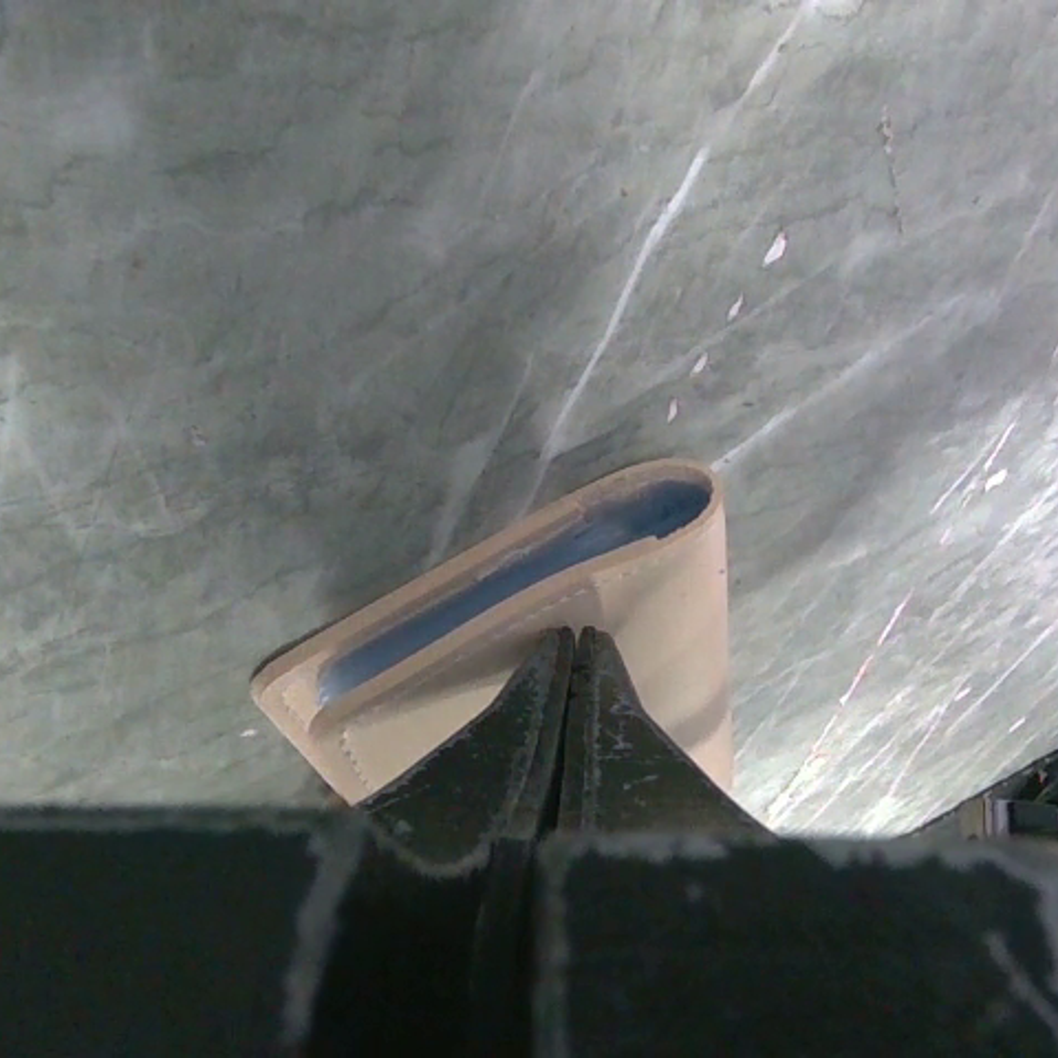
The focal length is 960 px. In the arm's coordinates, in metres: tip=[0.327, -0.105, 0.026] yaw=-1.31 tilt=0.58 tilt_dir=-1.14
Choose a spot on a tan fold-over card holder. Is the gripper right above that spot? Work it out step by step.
Tan fold-over card holder: at (609, 560)
Spot straight below the gripper: (517, 565)
Error right in the picture ≈ 0.007 m
Error up in the picture ≈ 0.012 m
Picture right, in the arm's axes = (cos(yaw), sin(yaw)) = (cos(-1.31), sin(-1.31)) = (0.258, -0.966)
Picture up, in the arm's axes = (-sin(yaw), cos(yaw)) = (0.966, 0.258)
Move = error right × picture right + error up × picture up = 0.007 × (0.258, -0.966) + 0.012 × (0.966, 0.258) = (0.013, -0.004) m
Target = tip + move = (0.327, -0.105) + (0.013, -0.004) = (0.340, -0.109) m
Length of the move = √(0.013² + (-0.004)²) = 0.014 m
Lined up (within 0.02 m)? 0.014 < 0.02, so yes
